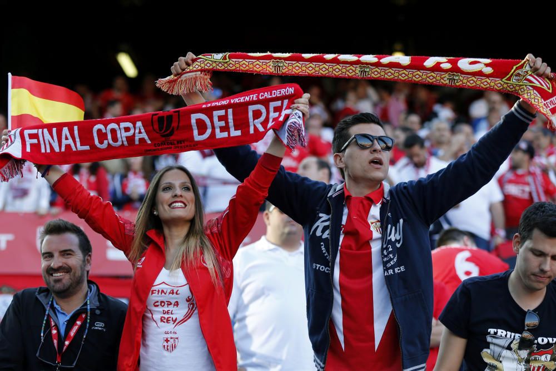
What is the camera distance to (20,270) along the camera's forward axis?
45.2ft

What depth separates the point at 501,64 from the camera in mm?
7074

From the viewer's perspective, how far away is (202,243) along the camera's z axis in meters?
7.49

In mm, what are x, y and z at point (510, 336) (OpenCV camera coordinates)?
(1058, 687, 6430)

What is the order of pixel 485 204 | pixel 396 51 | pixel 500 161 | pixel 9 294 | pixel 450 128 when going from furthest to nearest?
1. pixel 396 51
2. pixel 450 128
3. pixel 485 204
4. pixel 9 294
5. pixel 500 161

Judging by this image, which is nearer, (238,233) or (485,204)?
(238,233)

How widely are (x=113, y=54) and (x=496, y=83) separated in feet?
90.4

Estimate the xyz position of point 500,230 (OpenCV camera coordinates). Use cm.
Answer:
(253, 51, 1605)

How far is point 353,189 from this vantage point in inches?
279

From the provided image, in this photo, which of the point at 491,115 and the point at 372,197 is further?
the point at 491,115

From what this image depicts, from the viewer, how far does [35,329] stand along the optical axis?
8.16 m

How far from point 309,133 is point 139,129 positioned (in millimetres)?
11735

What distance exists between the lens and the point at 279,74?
7.47 m

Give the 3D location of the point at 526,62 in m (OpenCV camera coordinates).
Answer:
(1.22, -0.61, 6.95)

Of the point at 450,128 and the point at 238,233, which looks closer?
the point at 238,233

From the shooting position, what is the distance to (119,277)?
14094 mm

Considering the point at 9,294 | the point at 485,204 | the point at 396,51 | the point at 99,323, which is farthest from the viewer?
the point at 396,51

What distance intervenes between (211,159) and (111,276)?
2.74 metres

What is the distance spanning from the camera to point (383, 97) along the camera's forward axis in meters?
26.2

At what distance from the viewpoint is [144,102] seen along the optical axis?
83.6ft

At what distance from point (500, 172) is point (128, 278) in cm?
570

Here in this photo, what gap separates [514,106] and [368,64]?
92 cm

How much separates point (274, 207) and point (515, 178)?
22.9 feet
